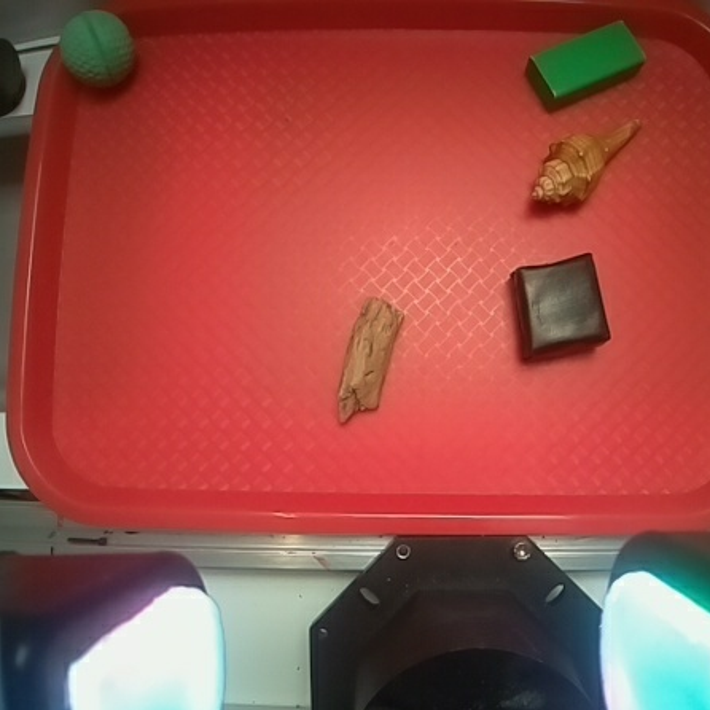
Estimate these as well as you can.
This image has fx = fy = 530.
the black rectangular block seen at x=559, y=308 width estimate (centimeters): 4
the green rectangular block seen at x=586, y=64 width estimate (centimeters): 3
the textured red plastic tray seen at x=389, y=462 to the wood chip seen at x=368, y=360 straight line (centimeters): 5
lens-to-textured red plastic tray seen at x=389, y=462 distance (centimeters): 27
